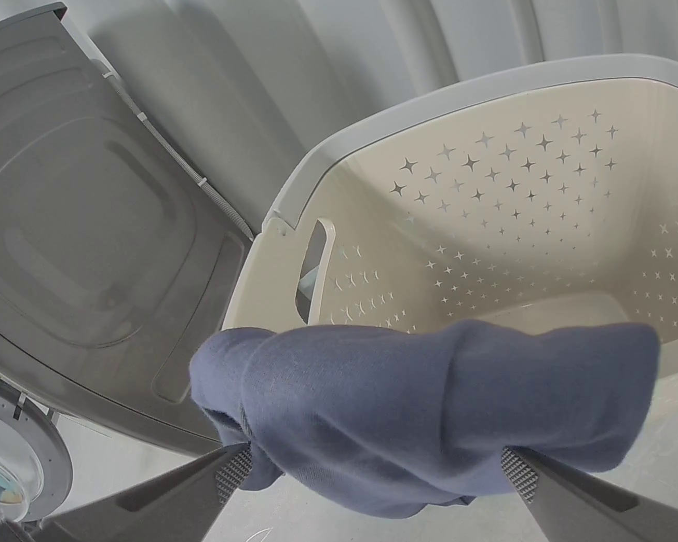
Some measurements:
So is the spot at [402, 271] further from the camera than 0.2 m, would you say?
Yes
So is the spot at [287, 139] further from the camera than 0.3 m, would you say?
Yes
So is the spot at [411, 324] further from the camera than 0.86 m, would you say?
No
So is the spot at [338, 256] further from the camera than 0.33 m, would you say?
No
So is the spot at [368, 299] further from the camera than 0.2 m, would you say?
Yes
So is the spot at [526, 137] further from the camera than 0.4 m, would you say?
No
